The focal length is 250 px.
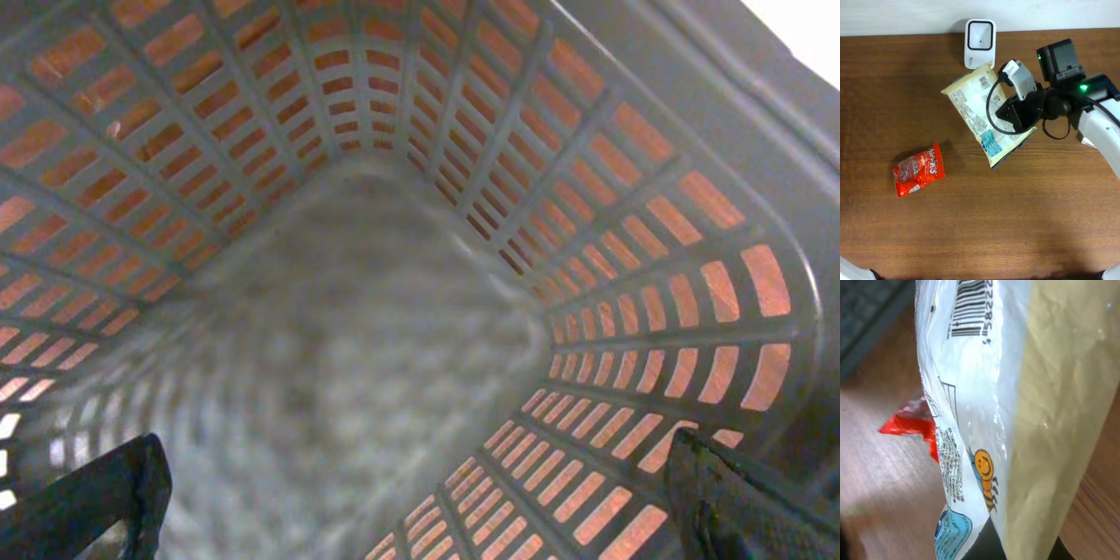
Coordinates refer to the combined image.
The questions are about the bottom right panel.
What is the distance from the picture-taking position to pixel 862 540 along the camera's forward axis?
0.42 metres

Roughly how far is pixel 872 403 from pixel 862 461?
0.10 m

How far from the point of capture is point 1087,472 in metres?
0.27

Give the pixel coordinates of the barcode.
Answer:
(970, 307)

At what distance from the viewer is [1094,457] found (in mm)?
275

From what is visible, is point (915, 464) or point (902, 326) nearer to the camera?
point (915, 464)

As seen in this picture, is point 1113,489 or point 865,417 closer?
point 1113,489

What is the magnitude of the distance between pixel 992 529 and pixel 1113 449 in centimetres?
24.6

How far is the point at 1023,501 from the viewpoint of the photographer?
7.3 cm

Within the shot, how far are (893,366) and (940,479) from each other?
234 mm

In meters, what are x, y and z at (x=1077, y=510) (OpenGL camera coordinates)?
(0.110, -0.103, -0.272)

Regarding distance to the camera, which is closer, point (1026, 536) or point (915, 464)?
point (1026, 536)

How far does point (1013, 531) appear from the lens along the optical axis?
0.07 meters

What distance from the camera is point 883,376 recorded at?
48.5cm

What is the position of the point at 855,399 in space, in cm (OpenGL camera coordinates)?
(-22.8, 3.7, -50.8)

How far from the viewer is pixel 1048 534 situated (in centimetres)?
6.5

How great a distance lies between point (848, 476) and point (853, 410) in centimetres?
12.0

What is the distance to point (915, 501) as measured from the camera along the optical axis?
1.267ft
